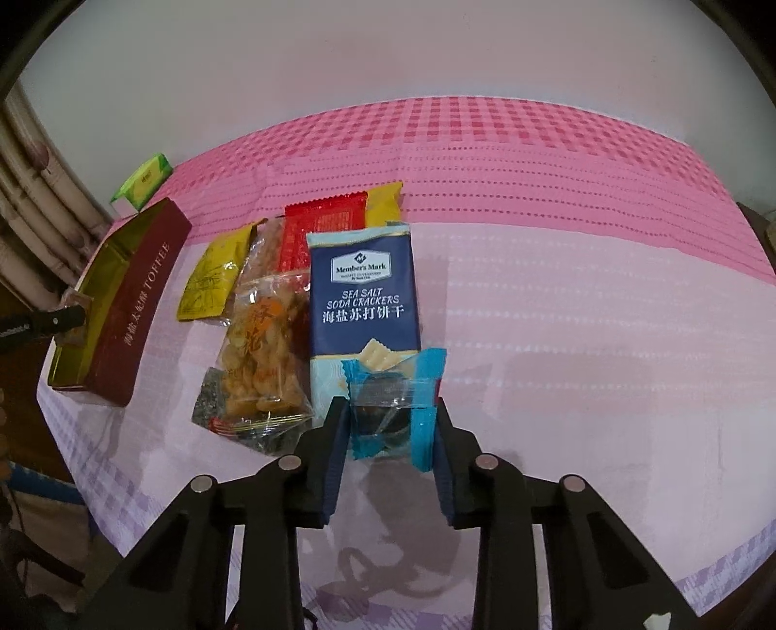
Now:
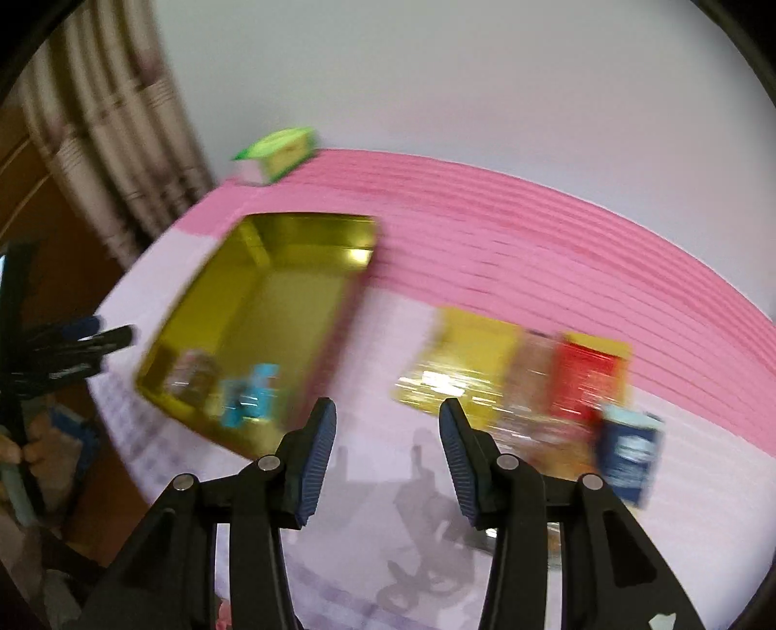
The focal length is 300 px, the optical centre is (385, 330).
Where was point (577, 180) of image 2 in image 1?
[377, 85]
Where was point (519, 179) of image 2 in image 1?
[325, 112]
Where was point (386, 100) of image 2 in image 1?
[203, 103]
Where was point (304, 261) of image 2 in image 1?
hidden
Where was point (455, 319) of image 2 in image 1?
[216, 240]
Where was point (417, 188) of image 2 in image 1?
[232, 161]
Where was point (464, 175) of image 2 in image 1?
[274, 132]
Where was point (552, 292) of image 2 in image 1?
[321, 182]
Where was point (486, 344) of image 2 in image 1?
[225, 246]
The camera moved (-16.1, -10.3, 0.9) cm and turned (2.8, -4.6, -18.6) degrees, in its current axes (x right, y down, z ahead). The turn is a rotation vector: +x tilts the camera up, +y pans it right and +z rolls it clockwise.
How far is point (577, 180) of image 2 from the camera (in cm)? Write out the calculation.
Same point in image 1: (377, 85)
Lens distortion: too large to triangulate
Estimated depth ≈ 34.2 cm
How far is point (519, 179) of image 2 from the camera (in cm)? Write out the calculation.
Same point in image 1: (325, 112)
Lens distortion: too large to triangulate
Estimated depth ≈ 39.4 cm
